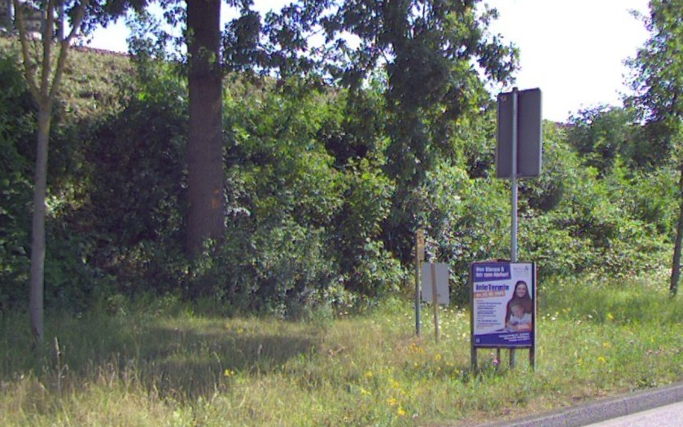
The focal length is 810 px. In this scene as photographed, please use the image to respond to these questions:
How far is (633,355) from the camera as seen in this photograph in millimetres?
9144

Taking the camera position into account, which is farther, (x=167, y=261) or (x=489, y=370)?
(x=167, y=261)

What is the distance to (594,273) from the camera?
747 inches

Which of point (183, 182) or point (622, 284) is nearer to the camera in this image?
point (183, 182)

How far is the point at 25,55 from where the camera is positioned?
812 centimetres

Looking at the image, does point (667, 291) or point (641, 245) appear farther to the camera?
point (641, 245)

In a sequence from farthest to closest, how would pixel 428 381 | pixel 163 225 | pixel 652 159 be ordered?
pixel 652 159, pixel 163 225, pixel 428 381

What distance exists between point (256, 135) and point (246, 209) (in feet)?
8.12

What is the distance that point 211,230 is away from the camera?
13.8 meters

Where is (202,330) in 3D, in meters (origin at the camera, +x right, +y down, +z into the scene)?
(-1.82, 1.46, 10.36)

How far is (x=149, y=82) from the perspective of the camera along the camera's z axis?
53.9 feet

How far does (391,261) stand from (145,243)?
4.77 m

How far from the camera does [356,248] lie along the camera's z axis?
15.3 metres

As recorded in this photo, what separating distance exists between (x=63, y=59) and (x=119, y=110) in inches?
404

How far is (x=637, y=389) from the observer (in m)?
7.95

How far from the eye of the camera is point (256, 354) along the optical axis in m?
8.97

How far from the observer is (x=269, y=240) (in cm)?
1367

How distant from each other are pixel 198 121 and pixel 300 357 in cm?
599

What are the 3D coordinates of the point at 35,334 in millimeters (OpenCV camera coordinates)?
(-3231, 1220, 8323)

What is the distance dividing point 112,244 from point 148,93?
3.96 meters

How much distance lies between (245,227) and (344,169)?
5.68 metres

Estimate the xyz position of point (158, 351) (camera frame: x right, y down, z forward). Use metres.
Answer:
(-2.03, 1.47, 8.80)

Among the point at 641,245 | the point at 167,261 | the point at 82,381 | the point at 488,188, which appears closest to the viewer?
the point at 82,381
